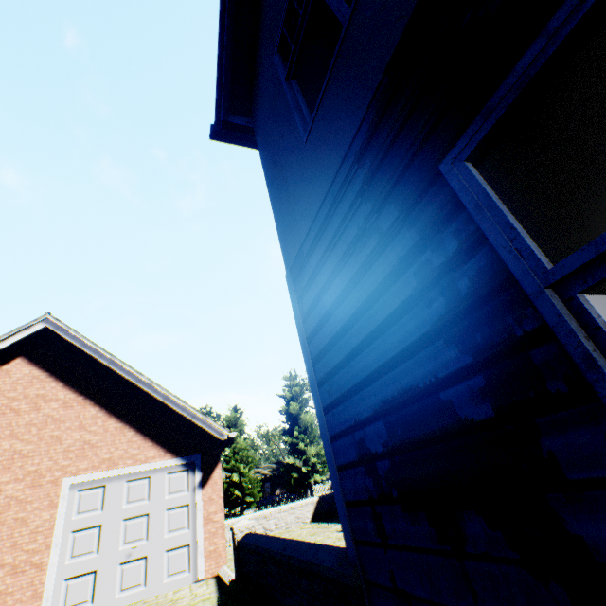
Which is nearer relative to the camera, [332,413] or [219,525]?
[332,413]

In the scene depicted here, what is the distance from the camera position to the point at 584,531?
3.24 ft

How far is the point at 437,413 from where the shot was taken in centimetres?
154

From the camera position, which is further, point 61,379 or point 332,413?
point 61,379

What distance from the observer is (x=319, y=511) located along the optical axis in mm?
13250

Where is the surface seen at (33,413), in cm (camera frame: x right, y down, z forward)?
(-771, 316, 867)

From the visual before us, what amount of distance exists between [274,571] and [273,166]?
5232 mm

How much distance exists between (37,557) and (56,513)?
853 millimetres

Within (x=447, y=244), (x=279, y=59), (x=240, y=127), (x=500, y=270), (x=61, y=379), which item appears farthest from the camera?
(x=61, y=379)

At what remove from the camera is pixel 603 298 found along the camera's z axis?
573 centimetres

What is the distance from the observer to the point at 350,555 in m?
2.24

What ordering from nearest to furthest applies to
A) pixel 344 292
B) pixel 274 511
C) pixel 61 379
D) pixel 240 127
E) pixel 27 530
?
pixel 344 292
pixel 240 127
pixel 27 530
pixel 61 379
pixel 274 511

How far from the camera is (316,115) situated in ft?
9.49

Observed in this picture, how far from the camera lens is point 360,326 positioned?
218 centimetres

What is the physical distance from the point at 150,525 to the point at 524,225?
10.7m

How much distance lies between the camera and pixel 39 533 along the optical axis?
7434 mm

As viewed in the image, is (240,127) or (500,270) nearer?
(500,270)

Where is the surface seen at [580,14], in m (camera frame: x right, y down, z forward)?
(0.92, -0.96, 1.00)

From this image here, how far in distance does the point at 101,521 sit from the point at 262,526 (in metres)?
6.56

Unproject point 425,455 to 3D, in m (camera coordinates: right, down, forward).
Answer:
(0.65, 0.81, 1.61)

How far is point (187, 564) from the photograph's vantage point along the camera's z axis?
26.4 feet

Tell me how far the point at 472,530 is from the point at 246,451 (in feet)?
111

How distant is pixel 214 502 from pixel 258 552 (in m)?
5.35
